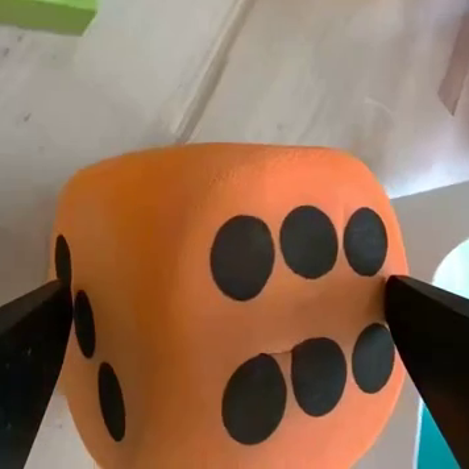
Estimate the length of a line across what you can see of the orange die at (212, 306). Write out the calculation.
True size ≈ 7.5 cm
Endpoints: (73, 306), (382, 306)
Apparent size = 382 - 73 = 309 px
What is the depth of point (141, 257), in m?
0.080
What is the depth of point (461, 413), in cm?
8.2
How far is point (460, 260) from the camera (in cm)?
26.8
